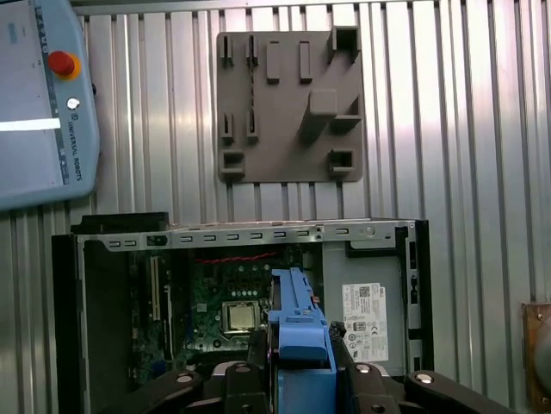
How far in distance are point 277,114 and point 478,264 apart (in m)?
0.36

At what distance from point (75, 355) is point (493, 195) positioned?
0.56m

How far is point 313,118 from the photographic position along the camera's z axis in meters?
0.36

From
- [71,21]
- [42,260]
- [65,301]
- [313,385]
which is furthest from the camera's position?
[42,260]

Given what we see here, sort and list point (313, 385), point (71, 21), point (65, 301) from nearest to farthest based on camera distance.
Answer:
point (313, 385) < point (65, 301) < point (71, 21)

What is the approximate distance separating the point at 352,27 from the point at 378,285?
33.7cm

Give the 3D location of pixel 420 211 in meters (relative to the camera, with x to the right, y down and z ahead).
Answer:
(0.211, 0.001, 0.495)

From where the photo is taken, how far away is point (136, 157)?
0.49m

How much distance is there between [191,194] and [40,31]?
295 mm

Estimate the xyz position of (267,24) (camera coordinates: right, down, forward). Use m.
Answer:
(-0.012, -0.272, 0.495)

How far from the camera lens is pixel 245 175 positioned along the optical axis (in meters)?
0.49

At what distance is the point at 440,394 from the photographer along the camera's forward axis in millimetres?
97

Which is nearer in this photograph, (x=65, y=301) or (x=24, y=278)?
(x=65, y=301)

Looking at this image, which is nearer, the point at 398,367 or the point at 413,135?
the point at 398,367

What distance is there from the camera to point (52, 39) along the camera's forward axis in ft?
1.48

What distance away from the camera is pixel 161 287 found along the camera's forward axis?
0.47 meters

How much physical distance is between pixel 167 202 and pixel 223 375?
409mm

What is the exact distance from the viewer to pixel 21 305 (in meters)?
0.49

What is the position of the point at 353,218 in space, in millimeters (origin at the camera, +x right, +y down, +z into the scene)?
(112, 11, 492)

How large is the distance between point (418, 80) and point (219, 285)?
414 mm

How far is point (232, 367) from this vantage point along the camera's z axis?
0.11 metres

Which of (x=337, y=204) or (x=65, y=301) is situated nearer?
(x=65, y=301)

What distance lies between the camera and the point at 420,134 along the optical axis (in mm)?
496
